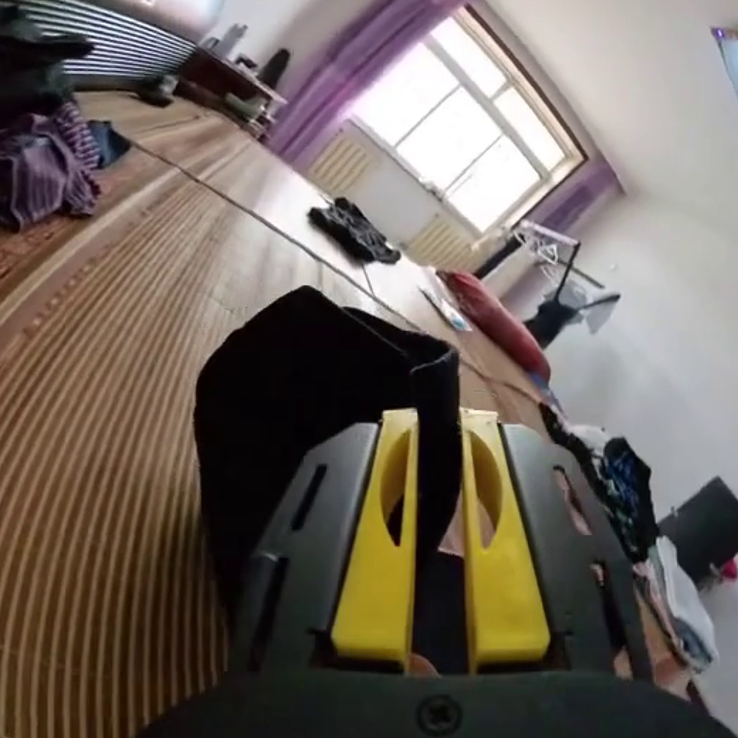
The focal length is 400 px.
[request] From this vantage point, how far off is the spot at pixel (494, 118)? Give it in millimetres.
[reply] 5693 mm
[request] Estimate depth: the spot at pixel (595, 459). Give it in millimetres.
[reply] 1861 mm
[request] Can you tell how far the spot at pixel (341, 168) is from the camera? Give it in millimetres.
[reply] 5957 mm
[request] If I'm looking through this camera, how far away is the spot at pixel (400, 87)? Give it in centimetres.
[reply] 541.3 cm
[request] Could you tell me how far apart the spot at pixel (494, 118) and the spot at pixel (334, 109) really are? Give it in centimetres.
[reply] 253.4 cm
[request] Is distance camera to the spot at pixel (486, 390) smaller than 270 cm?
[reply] yes
